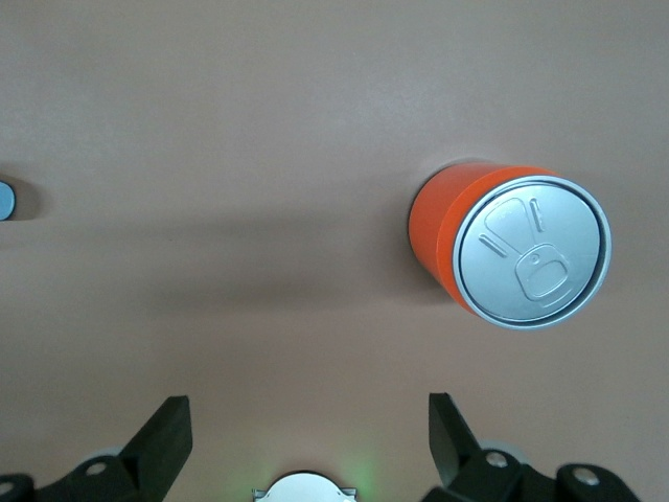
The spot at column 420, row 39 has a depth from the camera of 55.2 centimetres.
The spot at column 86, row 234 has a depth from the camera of 61.1 centimetres.
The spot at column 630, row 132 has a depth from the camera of 58.5 centimetres.
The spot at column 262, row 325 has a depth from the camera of 65.2 centimetres.
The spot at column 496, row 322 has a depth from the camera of 43.5 centimetres.
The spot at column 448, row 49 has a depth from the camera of 55.5 centimetres.
